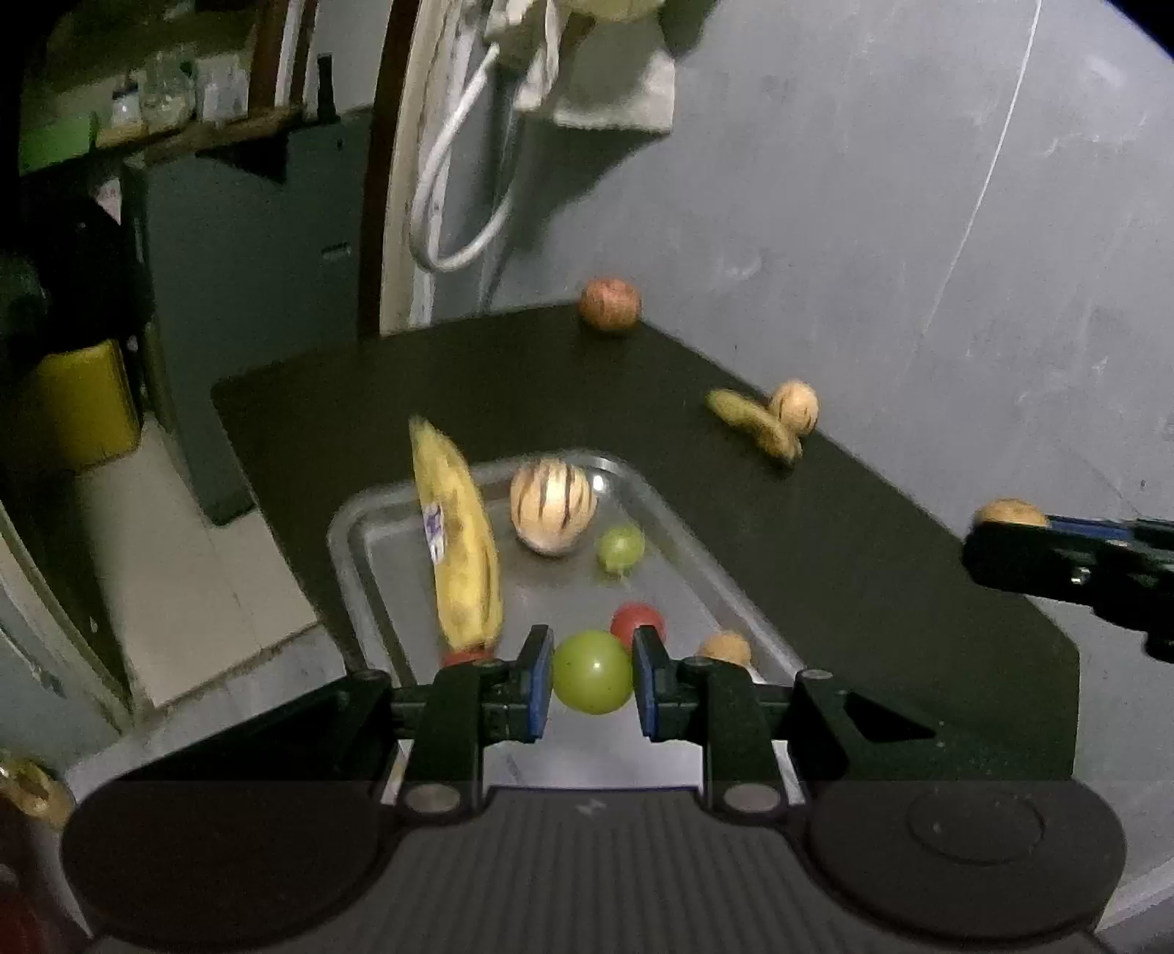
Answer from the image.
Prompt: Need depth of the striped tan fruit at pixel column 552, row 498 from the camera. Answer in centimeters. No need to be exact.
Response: The depth is 29 cm.

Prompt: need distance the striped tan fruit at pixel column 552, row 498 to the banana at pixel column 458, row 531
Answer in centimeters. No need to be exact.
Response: It's about 5 cm.

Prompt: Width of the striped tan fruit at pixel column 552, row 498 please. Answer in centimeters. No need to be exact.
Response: I'd say 5 cm.

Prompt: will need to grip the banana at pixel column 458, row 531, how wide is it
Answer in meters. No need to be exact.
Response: That'd be about 0.04 m.

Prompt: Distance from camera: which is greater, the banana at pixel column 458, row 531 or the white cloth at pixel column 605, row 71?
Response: The white cloth is farther.

